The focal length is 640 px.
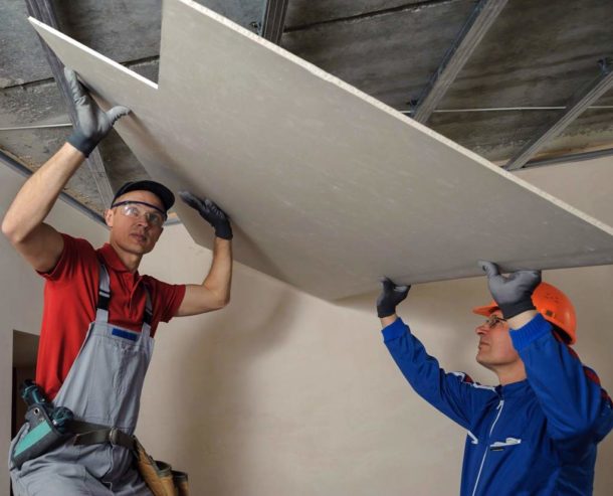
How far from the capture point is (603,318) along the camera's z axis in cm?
339

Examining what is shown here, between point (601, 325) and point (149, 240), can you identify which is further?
point (601, 325)

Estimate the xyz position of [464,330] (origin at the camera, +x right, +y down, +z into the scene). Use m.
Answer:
(0.85, 0.44, 3.48)

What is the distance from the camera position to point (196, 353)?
3.50m

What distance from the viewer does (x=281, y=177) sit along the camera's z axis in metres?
2.03

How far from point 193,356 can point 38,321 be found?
821 mm

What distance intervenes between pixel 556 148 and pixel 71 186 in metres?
2.64

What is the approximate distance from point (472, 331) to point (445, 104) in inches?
49.2

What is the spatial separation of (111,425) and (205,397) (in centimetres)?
136

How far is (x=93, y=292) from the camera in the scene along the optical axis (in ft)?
7.12

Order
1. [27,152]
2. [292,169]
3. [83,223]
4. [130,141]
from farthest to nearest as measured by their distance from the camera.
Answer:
[83,223] → [27,152] → [130,141] → [292,169]

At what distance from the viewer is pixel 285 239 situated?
267 centimetres

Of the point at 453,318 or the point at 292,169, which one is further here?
the point at 453,318

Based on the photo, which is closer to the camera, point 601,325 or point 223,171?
point 223,171

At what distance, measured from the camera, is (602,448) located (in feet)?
10.8

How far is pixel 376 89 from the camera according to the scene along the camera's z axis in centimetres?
274

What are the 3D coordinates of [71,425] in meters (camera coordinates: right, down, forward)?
(-0.72, 0.55, 1.98)

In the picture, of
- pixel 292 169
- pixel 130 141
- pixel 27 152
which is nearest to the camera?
pixel 292 169

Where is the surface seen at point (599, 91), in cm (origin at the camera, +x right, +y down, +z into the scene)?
(128, -69, 282)

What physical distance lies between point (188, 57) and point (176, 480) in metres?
1.62

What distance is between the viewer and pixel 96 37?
87.1 inches

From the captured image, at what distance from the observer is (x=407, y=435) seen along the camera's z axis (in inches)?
133

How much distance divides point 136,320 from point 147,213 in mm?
407
